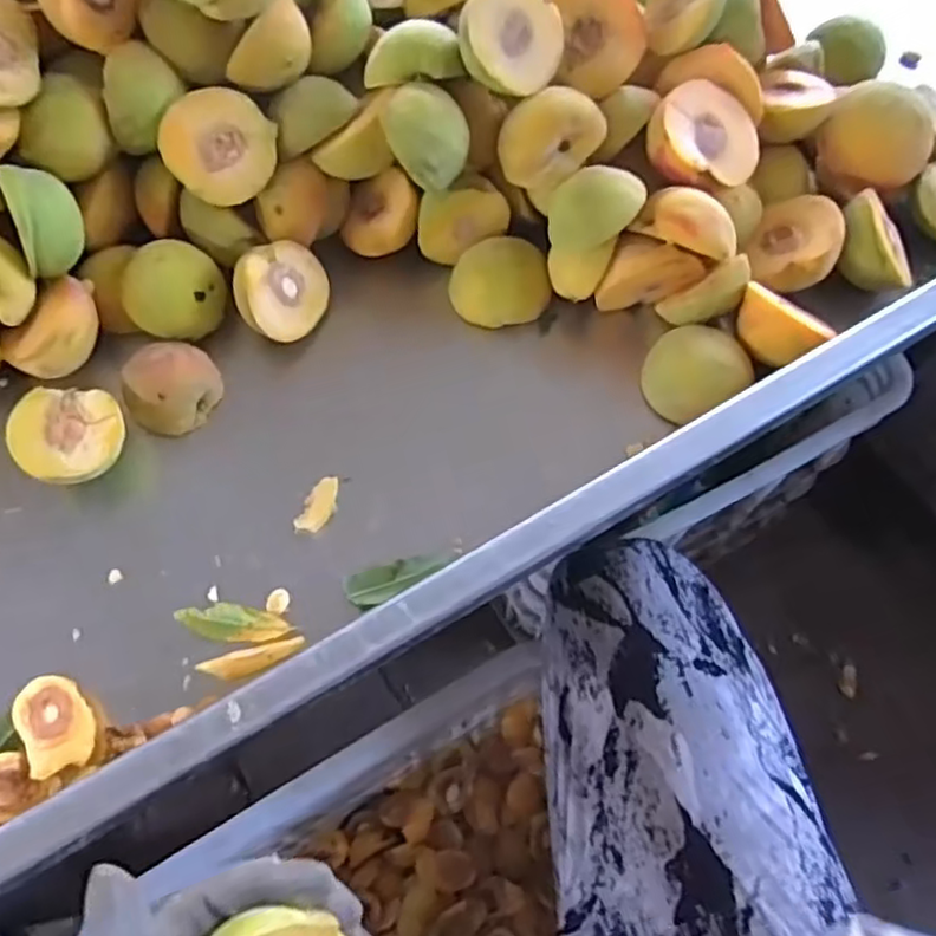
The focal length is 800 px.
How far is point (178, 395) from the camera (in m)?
0.446
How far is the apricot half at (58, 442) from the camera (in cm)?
44.4
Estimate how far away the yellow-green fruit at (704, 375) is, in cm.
46.7
